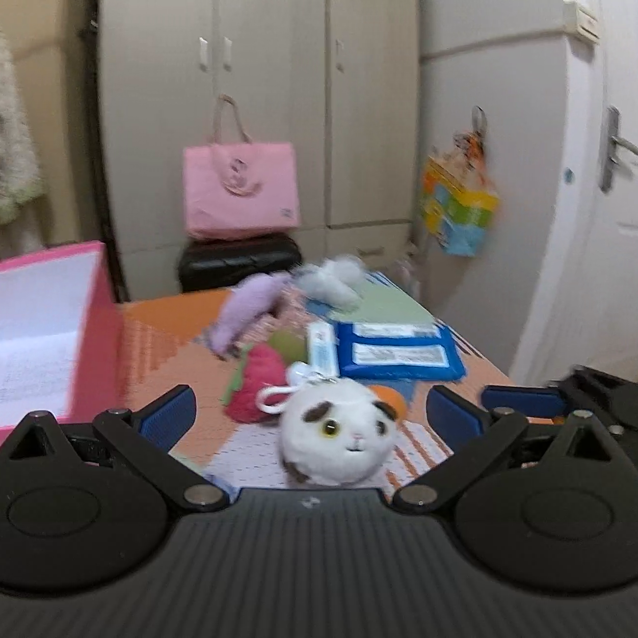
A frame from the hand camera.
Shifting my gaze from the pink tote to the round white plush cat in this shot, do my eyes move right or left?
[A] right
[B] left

[A] right

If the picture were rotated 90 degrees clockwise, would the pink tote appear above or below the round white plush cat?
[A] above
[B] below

[A] above

